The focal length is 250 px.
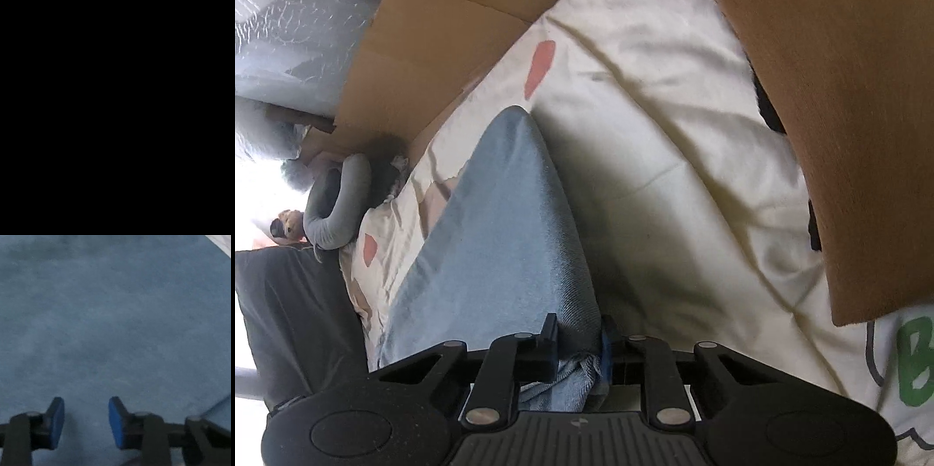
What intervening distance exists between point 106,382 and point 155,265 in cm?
17.5

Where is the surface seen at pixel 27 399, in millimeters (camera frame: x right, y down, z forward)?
(-63, 36, 165)

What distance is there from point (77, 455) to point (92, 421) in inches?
1.14

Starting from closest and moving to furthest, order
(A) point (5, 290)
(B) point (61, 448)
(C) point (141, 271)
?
(B) point (61, 448) < (A) point (5, 290) < (C) point (141, 271)

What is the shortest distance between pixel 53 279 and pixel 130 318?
84 millimetres

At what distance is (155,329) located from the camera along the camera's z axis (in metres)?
0.245

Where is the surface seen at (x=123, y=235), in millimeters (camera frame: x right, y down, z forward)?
(12, -145, 282)

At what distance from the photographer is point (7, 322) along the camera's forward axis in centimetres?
17.8

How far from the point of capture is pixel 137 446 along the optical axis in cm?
10.5

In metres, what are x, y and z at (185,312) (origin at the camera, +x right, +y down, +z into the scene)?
(0.083, -0.044, 0.275)

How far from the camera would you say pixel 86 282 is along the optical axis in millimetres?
237

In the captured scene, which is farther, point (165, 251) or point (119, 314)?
point (165, 251)

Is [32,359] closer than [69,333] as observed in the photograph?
Yes

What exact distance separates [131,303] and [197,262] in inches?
6.17

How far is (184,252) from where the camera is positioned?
0.329 metres

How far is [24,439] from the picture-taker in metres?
0.079

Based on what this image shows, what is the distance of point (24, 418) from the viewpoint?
9.6 centimetres

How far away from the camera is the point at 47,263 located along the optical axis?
8.66 inches

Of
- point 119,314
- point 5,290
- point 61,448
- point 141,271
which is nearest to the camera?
point 61,448

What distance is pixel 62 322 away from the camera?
0.205m

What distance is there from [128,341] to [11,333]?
0.106m

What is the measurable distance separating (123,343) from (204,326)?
0.371ft

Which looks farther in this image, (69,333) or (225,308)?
(225,308)
